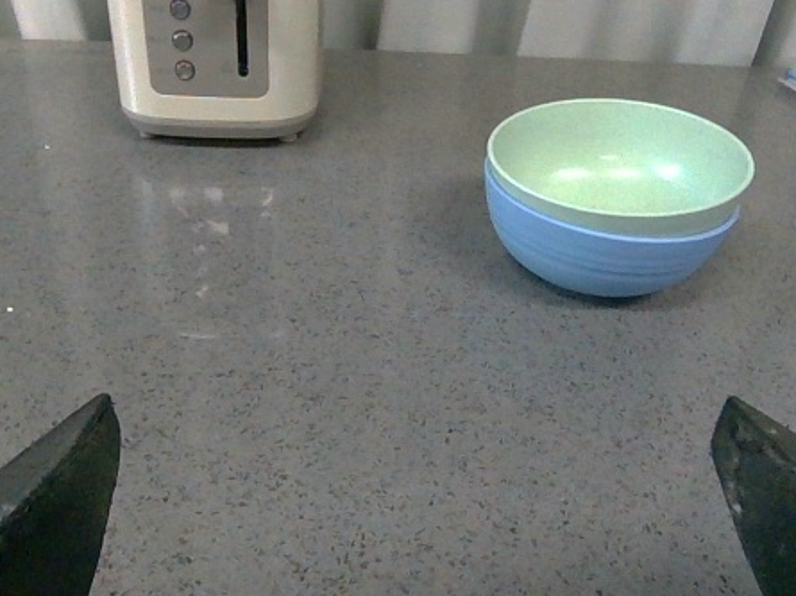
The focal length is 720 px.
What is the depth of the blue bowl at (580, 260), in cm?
35.8
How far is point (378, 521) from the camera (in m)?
0.263
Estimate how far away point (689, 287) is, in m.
0.401
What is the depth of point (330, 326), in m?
0.360
